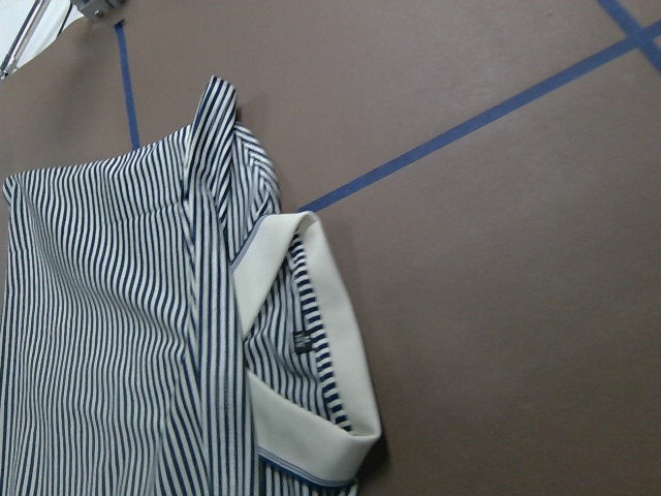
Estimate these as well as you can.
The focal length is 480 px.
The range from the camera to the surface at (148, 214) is 43 centimetres.
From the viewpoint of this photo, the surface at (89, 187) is 47 centimetres away.
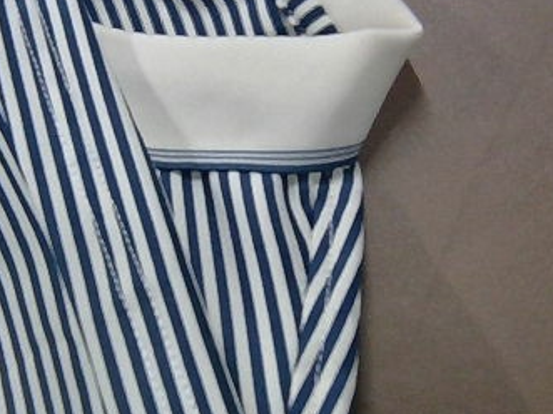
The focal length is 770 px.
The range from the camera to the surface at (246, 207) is 24 centimetres.
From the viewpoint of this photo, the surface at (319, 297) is 23 centimetres away.
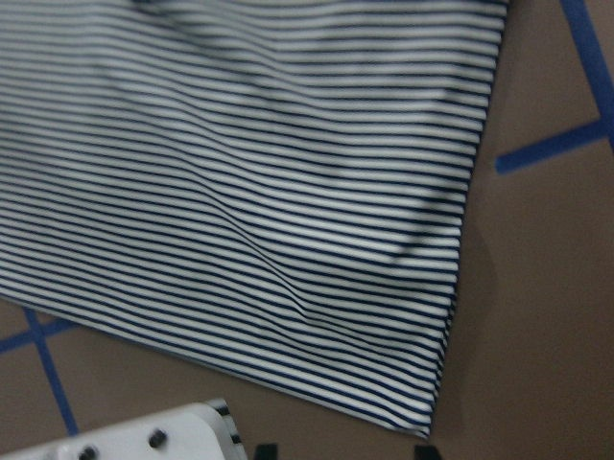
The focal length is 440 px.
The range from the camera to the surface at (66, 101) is 32 centimetres.
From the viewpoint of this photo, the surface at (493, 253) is 25 centimetres away.
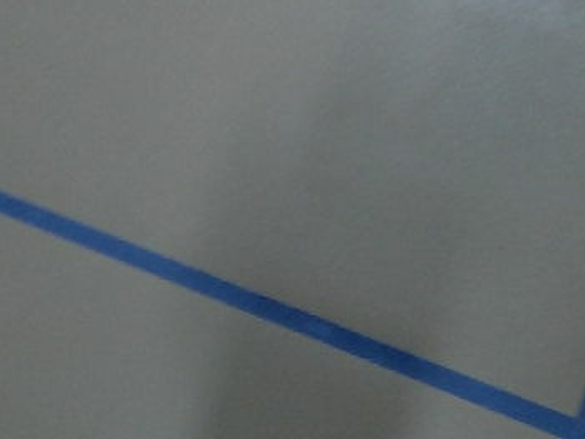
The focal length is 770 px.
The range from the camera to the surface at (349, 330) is 35 centimetres.
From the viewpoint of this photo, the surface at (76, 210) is 37 centimetres away.
